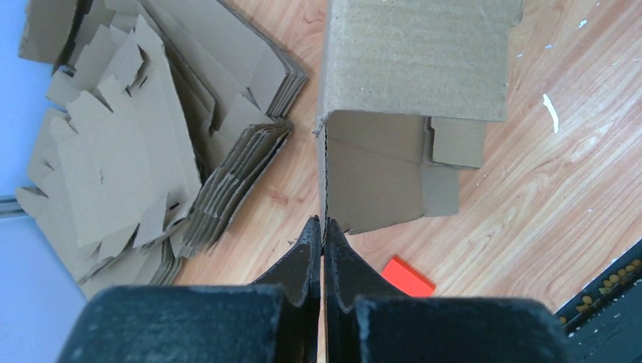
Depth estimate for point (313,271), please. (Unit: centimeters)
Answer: The camera is 8.5cm from point (313,271).
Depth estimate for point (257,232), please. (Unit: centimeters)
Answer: The camera is 42.0cm from point (257,232).
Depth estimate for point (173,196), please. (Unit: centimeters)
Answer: The camera is 41.6cm from point (173,196).
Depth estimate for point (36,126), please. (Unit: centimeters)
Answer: The camera is 56.4cm from point (36,126).
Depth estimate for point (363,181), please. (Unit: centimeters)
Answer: The camera is 20.4cm from point (363,181).
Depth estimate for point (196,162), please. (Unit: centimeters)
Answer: The camera is 38.5cm from point (196,162).
